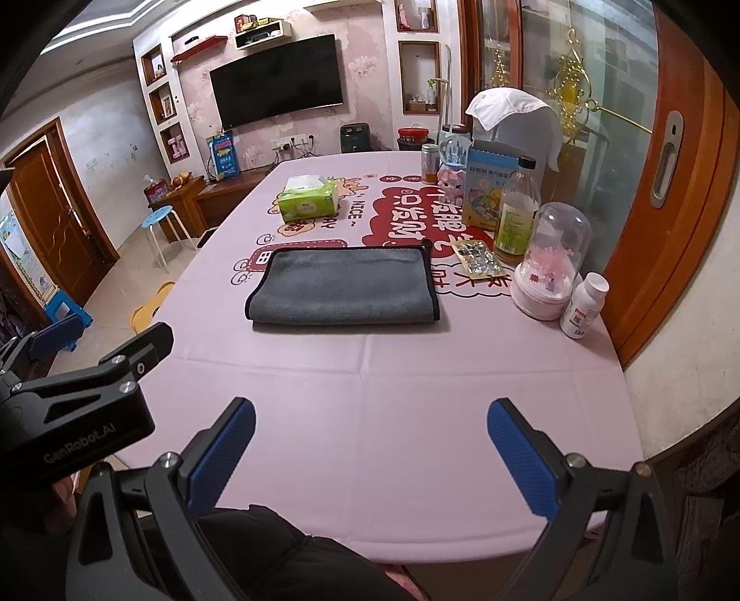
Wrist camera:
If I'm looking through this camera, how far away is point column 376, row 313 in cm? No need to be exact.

40

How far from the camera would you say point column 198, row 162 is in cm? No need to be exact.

205

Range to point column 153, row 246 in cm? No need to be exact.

218

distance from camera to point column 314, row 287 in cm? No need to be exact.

46

